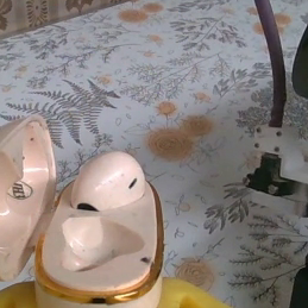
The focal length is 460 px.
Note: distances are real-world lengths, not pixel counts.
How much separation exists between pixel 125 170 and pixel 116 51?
19.13 inches

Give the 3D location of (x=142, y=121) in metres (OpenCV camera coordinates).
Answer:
(-0.013, -0.032, 0.466)

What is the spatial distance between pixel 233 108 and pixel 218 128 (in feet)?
0.134

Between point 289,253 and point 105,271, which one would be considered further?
point 289,253

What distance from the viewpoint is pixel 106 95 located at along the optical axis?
493 millimetres

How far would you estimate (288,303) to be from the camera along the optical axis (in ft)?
1.100

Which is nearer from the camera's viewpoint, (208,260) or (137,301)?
(137,301)

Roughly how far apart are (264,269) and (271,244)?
2.5 cm

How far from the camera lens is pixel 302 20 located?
66.5cm

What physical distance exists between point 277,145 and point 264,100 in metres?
0.245

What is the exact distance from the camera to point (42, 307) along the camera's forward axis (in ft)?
0.239

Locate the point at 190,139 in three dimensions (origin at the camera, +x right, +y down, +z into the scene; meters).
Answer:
(0.034, -0.014, 0.454)

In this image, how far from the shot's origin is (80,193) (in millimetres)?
92

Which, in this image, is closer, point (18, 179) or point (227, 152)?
point (18, 179)

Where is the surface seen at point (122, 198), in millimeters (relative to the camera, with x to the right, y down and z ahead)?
(-7, 9, 95)

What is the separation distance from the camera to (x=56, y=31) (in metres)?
0.591

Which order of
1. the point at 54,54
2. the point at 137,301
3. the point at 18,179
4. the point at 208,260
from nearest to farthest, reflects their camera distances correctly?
the point at 137,301 < the point at 18,179 < the point at 208,260 < the point at 54,54

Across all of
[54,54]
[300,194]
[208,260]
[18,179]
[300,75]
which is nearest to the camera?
[18,179]

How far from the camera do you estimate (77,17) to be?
0.623 meters

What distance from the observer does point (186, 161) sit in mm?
430

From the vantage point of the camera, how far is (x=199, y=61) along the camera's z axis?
22.12 inches

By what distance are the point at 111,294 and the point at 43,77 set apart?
1.530 ft
